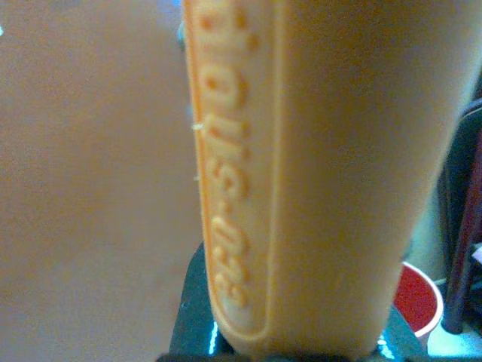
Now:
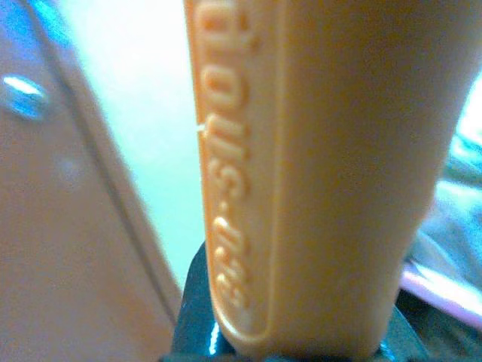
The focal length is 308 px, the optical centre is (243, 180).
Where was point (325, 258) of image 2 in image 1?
moved
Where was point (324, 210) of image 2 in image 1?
moved
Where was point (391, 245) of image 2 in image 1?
on the gripper
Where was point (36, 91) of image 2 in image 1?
hidden
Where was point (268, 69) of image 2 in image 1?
moved
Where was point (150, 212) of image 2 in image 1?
hidden
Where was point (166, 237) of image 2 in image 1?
hidden
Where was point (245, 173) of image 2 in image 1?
moved
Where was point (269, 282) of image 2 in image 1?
moved
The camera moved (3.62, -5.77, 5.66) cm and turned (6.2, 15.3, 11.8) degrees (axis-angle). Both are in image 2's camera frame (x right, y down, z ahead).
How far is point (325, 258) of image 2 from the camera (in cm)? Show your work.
Same point in image 1: it moved, so can't triangulate
Depth by eye ≈ 5.4 cm
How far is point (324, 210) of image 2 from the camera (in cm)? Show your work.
Same point in image 1: it moved, so can't triangulate
Depth by eye ≈ 5.0 cm
